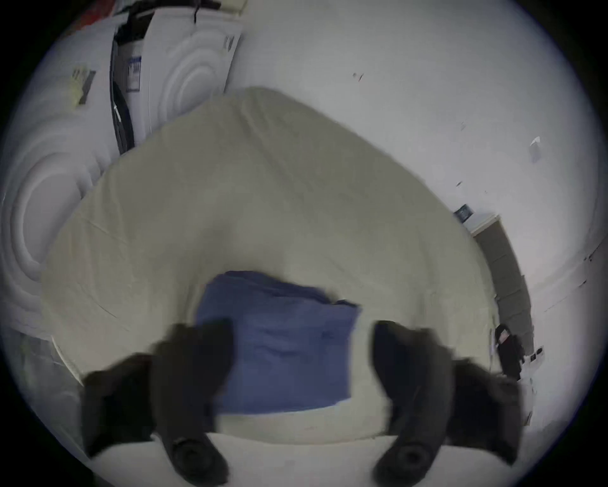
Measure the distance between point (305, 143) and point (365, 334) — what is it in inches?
20.30

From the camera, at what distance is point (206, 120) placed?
14.31 inches

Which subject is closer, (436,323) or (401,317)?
(401,317)

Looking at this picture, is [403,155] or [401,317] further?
[403,155]

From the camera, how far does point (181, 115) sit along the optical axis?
0.336 metres

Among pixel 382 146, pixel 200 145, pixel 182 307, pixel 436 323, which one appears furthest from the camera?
pixel 382 146

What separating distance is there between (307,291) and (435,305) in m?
0.407

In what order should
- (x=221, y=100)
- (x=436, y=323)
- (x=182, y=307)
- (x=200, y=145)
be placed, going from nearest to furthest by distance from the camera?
(x=182, y=307) < (x=200, y=145) < (x=436, y=323) < (x=221, y=100)

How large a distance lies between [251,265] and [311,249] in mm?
108

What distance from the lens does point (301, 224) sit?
329 millimetres

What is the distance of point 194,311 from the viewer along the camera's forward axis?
193 mm

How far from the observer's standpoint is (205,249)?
234 millimetres

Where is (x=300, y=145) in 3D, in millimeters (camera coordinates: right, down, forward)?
(-10, -284, 466)

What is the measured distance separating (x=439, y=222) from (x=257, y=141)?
0.879 meters

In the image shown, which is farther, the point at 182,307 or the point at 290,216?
the point at 290,216

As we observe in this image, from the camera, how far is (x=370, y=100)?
702 mm

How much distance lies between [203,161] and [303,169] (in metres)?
0.229

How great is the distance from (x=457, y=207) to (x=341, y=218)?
1341 millimetres

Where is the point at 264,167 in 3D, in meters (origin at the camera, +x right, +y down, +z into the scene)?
(-0.086, -0.165, 0.358)

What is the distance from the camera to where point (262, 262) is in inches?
10.47

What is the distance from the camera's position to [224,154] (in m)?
0.330

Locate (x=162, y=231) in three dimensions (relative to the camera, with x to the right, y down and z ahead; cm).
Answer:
(-21.1, -2.0, 21.4)

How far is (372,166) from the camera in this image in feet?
2.070
